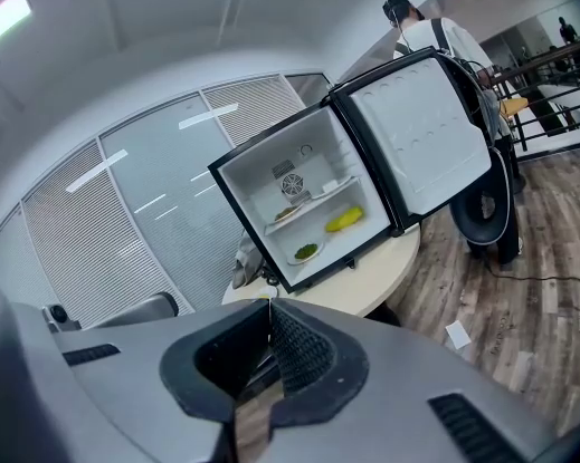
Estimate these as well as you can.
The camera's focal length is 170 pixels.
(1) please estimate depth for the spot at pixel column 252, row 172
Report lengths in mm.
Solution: about 624 mm
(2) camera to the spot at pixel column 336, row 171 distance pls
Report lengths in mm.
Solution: about 632 mm
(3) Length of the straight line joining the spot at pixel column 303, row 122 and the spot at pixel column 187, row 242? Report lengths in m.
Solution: about 1.297 m
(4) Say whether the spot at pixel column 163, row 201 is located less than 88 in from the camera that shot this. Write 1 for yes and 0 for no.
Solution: 1
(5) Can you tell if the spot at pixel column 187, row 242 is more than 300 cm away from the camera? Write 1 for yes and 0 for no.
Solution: 0
